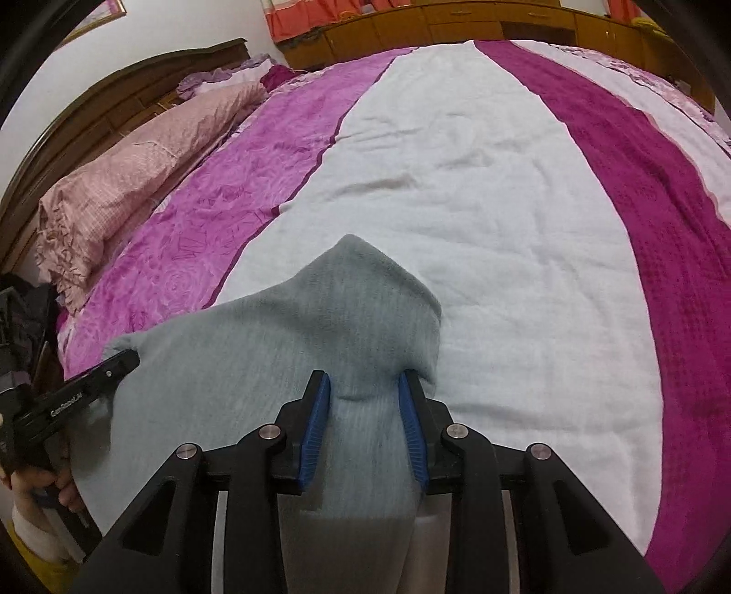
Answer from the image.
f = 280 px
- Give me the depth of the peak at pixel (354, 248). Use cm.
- Roughly 12.4 cm
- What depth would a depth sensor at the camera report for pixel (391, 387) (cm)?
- Roughly 11.2 cm
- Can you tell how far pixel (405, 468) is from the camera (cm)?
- Roughly 9.2 cm
